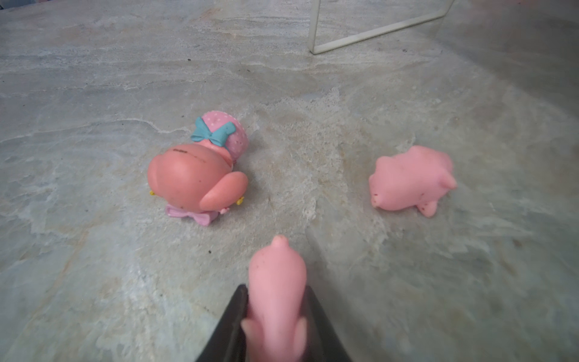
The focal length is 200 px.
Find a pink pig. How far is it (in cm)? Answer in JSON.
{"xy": [413, 179], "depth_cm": 11.0}
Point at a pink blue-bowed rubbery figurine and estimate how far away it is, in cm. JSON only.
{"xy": [191, 176], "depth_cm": 10.3}
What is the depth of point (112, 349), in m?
0.095
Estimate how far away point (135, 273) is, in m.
0.113
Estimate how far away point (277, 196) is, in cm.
13.5
